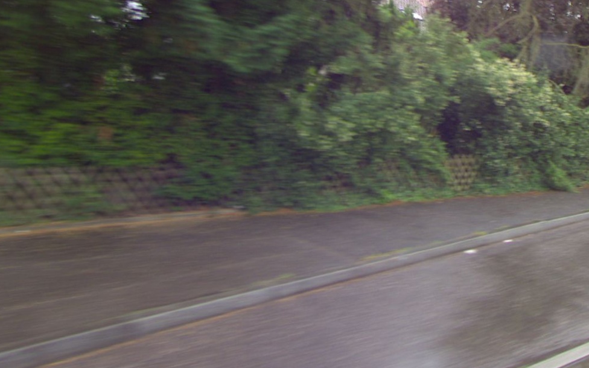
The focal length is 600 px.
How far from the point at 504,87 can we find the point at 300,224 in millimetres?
4896

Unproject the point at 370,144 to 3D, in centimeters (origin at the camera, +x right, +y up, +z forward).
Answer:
(117, 57, 903)

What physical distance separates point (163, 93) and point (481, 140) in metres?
5.79

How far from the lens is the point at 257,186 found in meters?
8.34

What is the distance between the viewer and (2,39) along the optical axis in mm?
6786

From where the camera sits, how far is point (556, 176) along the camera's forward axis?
36.1 ft

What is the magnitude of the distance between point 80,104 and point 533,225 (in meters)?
5.90

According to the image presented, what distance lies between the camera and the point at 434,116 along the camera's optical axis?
1203cm

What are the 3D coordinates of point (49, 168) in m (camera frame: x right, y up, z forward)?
(-2.67, 0.19, 7.11)

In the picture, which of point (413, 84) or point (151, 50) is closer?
point (151, 50)

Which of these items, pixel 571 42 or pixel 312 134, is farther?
pixel 571 42

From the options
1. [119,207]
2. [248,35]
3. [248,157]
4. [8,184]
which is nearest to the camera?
[248,35]

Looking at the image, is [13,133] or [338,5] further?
[338,5]

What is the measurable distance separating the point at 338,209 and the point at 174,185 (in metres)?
2.22

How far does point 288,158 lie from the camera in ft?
27.8

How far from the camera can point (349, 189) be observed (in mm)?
9161

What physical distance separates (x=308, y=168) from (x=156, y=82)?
2380mm

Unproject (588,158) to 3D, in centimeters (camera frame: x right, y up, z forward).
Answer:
(660, 50, 1271)

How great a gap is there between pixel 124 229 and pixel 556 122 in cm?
843

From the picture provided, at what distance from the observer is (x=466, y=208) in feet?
28.9

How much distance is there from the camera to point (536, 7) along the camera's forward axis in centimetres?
1342

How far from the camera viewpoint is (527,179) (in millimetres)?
11391

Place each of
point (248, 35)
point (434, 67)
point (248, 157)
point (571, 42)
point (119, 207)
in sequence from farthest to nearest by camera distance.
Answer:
point (571, 42)
point (434, 67)
point (248, 157)
point (119, 207)
point (248, 35)
